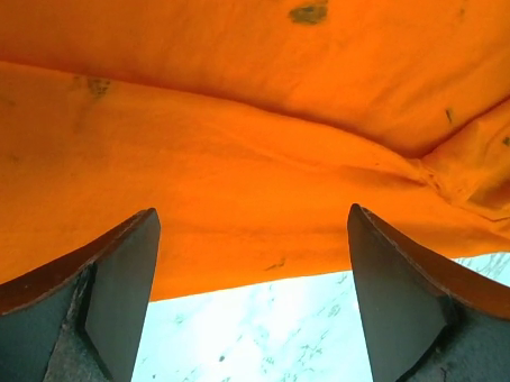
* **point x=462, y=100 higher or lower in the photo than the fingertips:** higher
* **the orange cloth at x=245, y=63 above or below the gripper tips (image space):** above
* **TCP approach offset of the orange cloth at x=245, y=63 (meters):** 0.068
